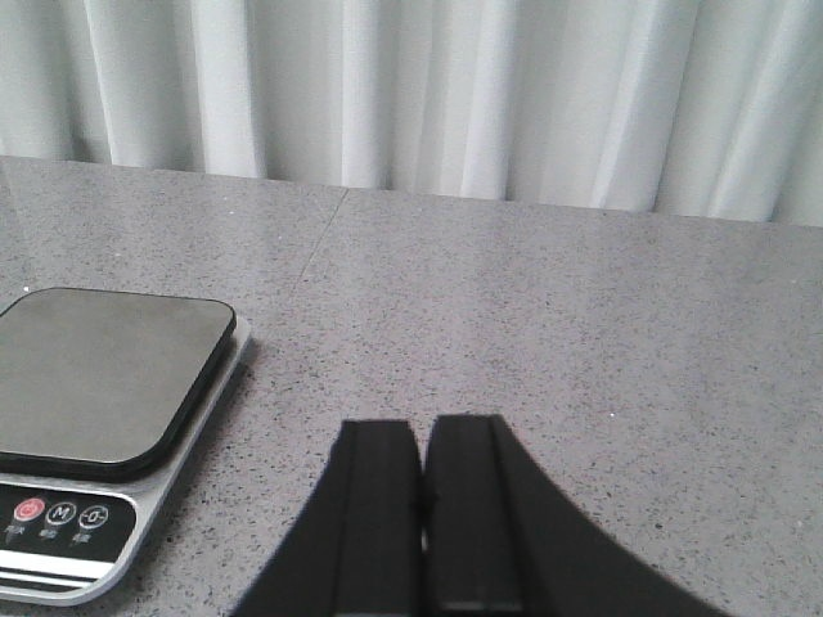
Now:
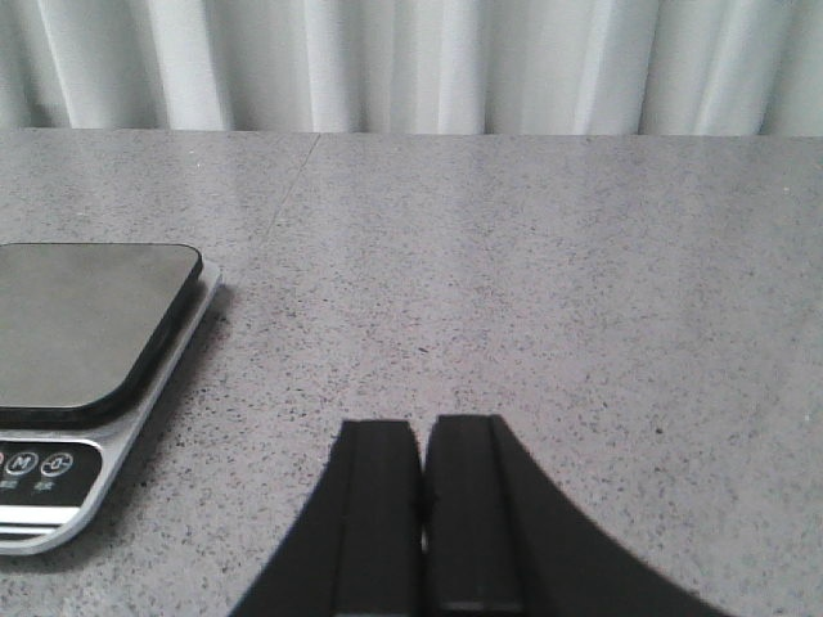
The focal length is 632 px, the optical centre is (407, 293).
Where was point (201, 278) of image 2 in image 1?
[233, 335]
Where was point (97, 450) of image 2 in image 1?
[131, 506]
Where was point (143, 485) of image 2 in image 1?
[169, 540]
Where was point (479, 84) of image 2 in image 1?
[503, 153]
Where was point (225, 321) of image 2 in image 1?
[251, 377]
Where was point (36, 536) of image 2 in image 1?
[73, 589]
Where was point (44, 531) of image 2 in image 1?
[80, 584]
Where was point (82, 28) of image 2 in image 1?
[132, 73]
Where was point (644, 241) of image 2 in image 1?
[654, 325]
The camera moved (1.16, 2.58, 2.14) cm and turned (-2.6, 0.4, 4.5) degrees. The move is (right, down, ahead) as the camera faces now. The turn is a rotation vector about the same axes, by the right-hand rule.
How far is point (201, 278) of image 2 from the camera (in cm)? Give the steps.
Match in image 1: (233, 335)
Lens distortion: small
With the camera's turn undone = (233, 335) rotated by (2.6, -0.4, -4.5) degrees = (231, 320)
Disparity in y = 320 - 278 = 42 px
Pixels from centre = 320 - 293 = 27 px
Depth = (focal length · move down - pixels from centre · move ahead) / disparity = (632 · 2.58 - 27 · 2.14) / 42 = (1630.56 - 57.78) / 42 = 1572.78 / 42 = 37.4 cm
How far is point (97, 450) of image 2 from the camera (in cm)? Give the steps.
Match in image 1: (131, 506)
Lens distortion: small
With the camera's turn undone = (131, 506) rotated by (2.6, -0.4, -4.5) degrees = (146, 496)
Disparity in x = 146 - 97 = 49 px
Pixels from centre = 146 - 407 = -261 px
Depth = (focal length · move right - pixels from centre · move ahead) / disparity = (632 · 1.16 - (-261) · 2.14) / 49 = (733.12 - (-558.54)) / 49 = 1291.66 / 49 = 26.4 cm
